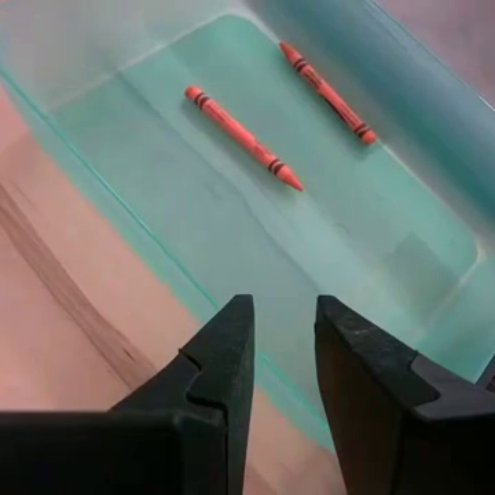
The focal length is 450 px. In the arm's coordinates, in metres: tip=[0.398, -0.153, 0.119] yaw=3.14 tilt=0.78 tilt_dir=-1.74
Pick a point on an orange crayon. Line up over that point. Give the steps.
Orange crayon: at (202, 101)
Going straight down, the gripper lands at: (229, 379)
Error right in the image: about -0.022 m
Error up in the image: about 0.158 m
Image right, in the arm's axes = (cos(yaw), sin(yaw)) = (cos(3.14), sin(3.14)) = (-1.000, 0.002)
Image up, in the arm's axes = (-sin(yaw), cos(yaw)) = (-0.002, -1.000)
Move = error right * image right + error up * image up = -0.022 * (-1.000, 0.002) + 0.158 * (-0.002, -1.000) = (0.022, -0.158) m
Target = tip + move = (0.398, -0.153) + (0.022, -0.158) = (0.420, -0.311) m
Distance to move = sqrt(0.022^2 + (-0.158)^2) = 0.160 m
Lined up already (within 0.02 m)? 0.160 >= 0.02, so no
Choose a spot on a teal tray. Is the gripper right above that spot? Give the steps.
Teal tray: at (428, 227)
Going straight down, the gripper lands at: (229, 379)
Error right in the image: about 0.123 m
Error up in the image: about 0.094 m
Image right, in the arm's axes = (cos(yaw), sin(yaw)) = (cos(3.14), sin(3.14)) = (-1.000, 0.002)
Image up, in the arm's axes = (-sin(yaw), cos(yaw)) = (-0.002, -1.000)
Move = error right * image right + error up * image up = 0.123 * (-1.000, 0.002) + 0.094 * (-0.002, -1.000) = (-0.123, -0.094) m
Target = tip + move = (0.398, -0.153) + (-0.123, -0.094) = (0.275, -0.247) m
Distance to move = sqrt((-0.123)^2 + (-0.094)^2) = 0.155 m
Lined up (within 0.02 m)? 0.155 >= 0.02, so no
